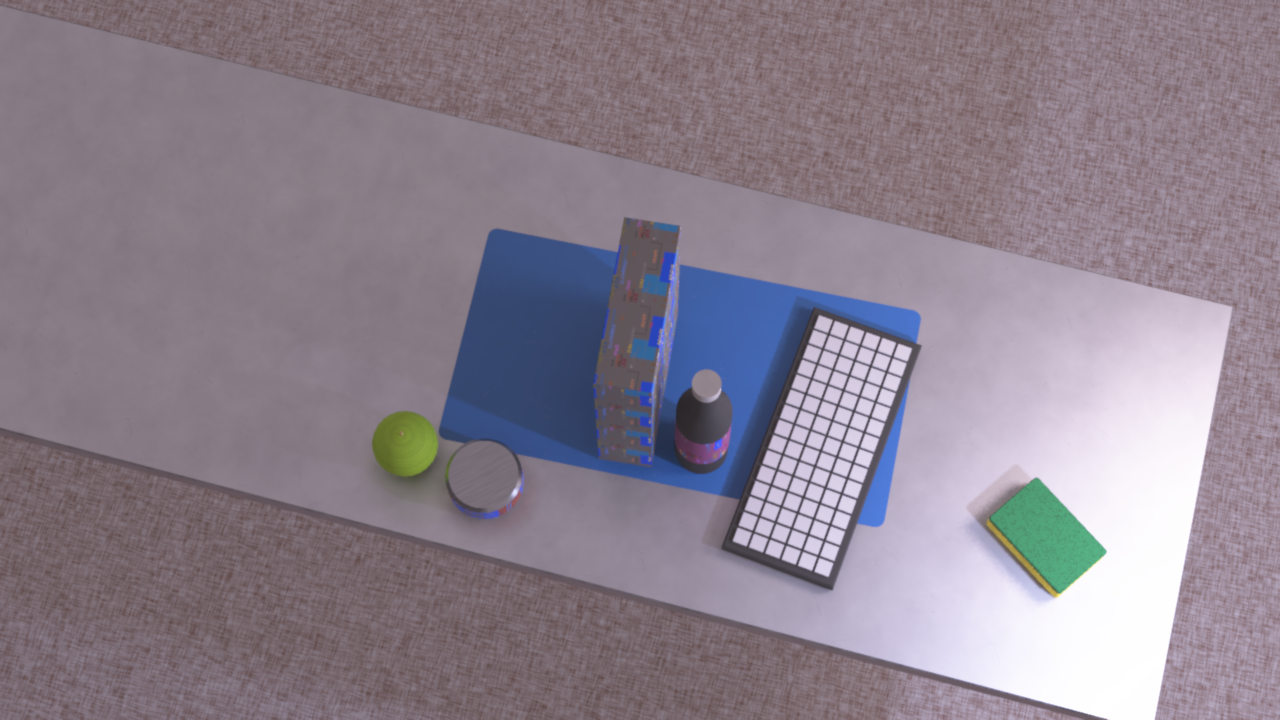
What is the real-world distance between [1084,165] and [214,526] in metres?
1.498

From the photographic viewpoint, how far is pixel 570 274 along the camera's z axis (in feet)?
8.136

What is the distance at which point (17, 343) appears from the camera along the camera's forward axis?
245.5 centimetres

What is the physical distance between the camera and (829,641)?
7.680 feet

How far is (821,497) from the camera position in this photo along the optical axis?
2.378 m

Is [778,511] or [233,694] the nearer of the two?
[778,511]

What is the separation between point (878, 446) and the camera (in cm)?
239.7

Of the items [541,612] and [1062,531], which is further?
[541,612]

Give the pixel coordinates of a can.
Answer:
(484, 478)

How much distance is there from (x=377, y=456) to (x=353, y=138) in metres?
0.409

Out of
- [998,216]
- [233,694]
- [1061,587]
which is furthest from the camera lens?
[998,216]

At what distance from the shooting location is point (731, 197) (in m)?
2.511

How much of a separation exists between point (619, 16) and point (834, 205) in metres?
0.487

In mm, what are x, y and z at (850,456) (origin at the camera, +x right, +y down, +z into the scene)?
(234, 107, 2391)

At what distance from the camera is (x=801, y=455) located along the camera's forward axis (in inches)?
94.26

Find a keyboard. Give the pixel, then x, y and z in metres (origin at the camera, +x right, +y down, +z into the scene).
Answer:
(822, 448), at (0.203, 0.098, 2.397)

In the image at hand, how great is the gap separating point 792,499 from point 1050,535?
28.3 centimetres

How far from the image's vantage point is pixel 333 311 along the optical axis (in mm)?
2466

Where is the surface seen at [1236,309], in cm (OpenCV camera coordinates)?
(94.4, -8.0, 341.0)
